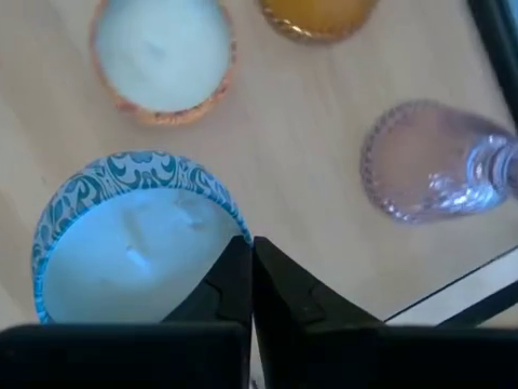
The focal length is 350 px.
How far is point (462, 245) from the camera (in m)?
0.211
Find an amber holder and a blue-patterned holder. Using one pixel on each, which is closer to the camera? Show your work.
Amber holder: pixel (317, 16), depth ≈ 16.8 cm
Blue-patterned holder: pixel (130, 243), depth ≈ 10.6 cm
Comparison: 10.6 < 16.8
Closer: blue-patterned holder
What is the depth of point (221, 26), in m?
0.148
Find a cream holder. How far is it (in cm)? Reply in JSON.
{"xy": [163, 53], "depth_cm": 14.7}
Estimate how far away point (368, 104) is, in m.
0.192
